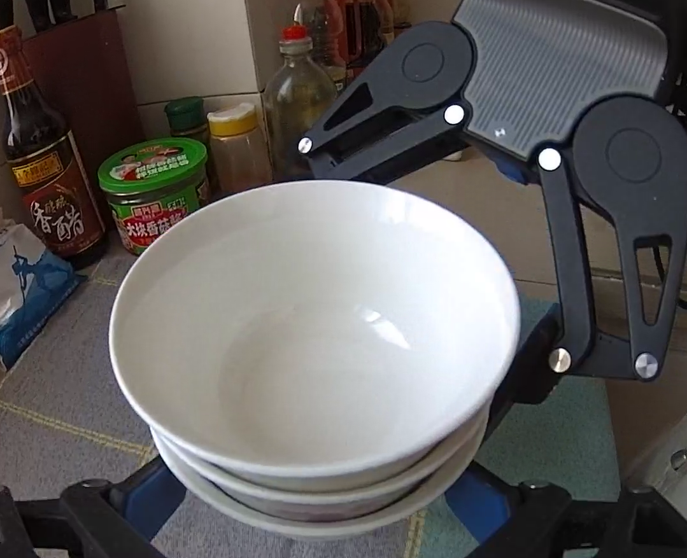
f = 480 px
Estimate the camera's range to pixel column 136, row 349. Use inches. Leave out the unit.
4.5
quick q: pixel column 94, row 109 under 30 in from the cam? Answer yes or no.
yes
Range to pixel column 315, row 201, in inches? Leave out the unit.
6.3
